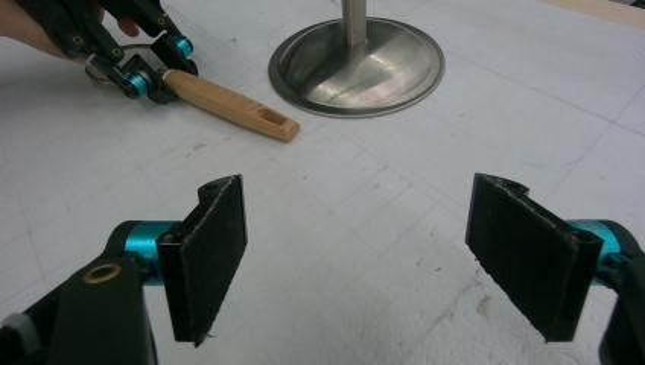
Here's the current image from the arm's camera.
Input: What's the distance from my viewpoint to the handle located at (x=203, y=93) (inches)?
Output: It's 9.4 inches away.
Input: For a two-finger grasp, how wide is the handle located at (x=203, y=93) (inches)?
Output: That'd be about 0.8 inches.
